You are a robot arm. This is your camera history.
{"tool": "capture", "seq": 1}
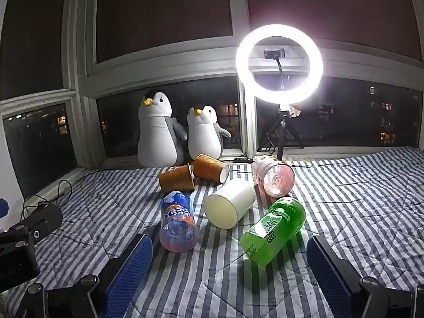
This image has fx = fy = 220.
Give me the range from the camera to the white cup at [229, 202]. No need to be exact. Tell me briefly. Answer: The camera sees the white cup at [229, 202] at a depth of 0.39 m.
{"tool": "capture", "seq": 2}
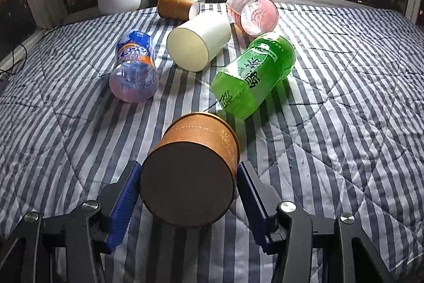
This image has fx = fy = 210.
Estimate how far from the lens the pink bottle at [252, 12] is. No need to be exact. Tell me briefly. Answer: Relative to the camera, the pink bottle at [252, 12] sits at a depth of 0.35 m.
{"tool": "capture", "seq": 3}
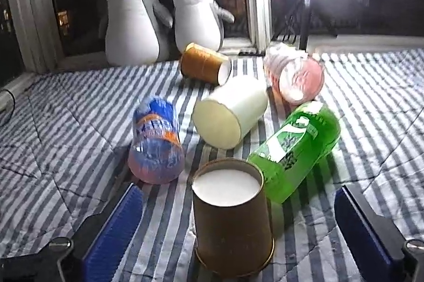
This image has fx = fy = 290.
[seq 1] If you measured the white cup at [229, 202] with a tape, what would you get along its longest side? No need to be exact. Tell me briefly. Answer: The length of the white cup at [229, 202] is about 0.12 m.
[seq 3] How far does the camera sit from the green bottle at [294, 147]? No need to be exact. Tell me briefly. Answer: Relative to the camera, the green bottle at [294, 147] sits at a depth of 0.29 m.
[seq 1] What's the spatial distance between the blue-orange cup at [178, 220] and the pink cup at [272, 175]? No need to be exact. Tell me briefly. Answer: The blue-orange cup at [178, 220] and the pink cup at [272, 175] are 0.24 m apart.
